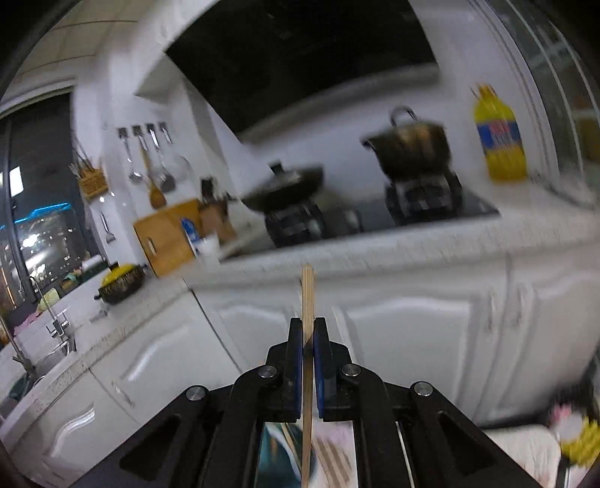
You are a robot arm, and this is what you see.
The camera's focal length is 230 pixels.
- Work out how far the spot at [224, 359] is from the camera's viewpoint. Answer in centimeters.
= 83.7
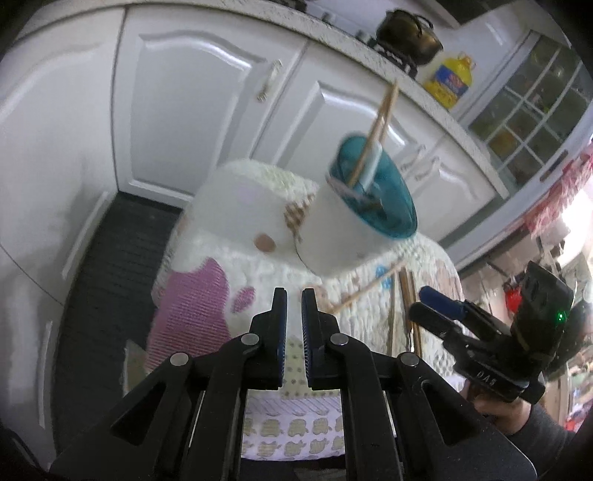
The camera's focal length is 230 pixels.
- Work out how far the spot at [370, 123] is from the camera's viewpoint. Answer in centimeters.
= 50.2
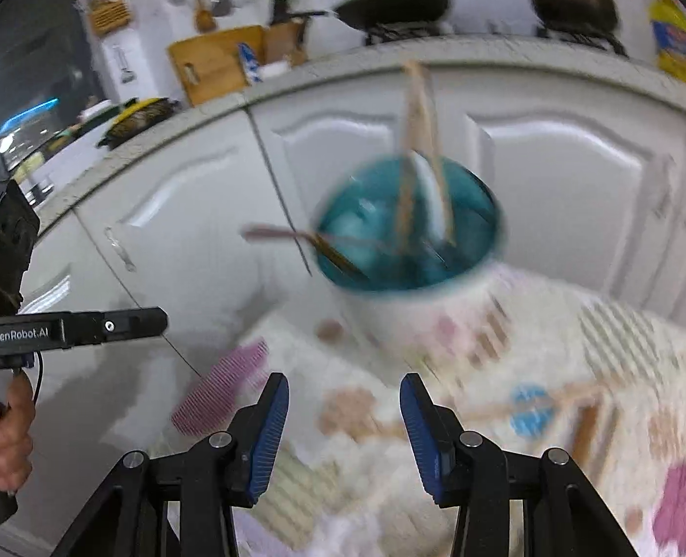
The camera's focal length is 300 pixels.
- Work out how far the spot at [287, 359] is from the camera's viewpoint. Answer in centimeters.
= 27.5
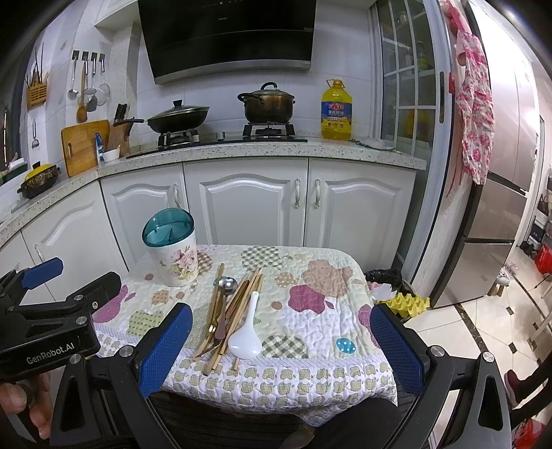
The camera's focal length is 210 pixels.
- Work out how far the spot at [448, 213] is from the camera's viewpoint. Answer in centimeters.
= 66.3
